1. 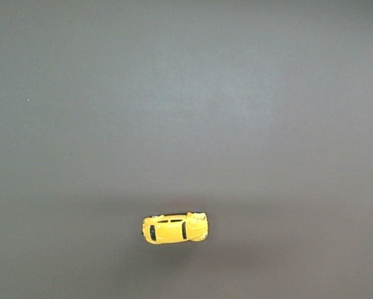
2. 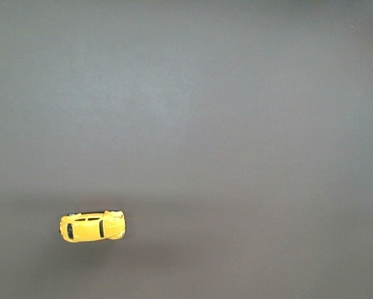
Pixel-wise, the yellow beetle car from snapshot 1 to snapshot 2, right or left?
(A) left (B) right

A

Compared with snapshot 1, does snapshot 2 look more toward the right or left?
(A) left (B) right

B

